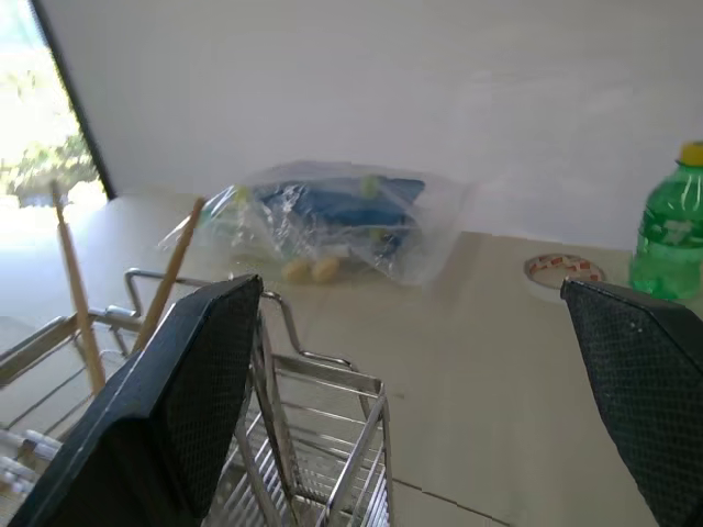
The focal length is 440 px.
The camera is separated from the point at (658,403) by sixty-eight millimetres.
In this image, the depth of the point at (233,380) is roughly seventy-nine millimetres.
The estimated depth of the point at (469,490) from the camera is three hundred six millimetres.
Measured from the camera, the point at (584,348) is ninety-three millimetres away.
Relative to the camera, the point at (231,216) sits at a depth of six hundred twenty millimetres.
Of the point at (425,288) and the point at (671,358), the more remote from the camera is the point at (425,288).
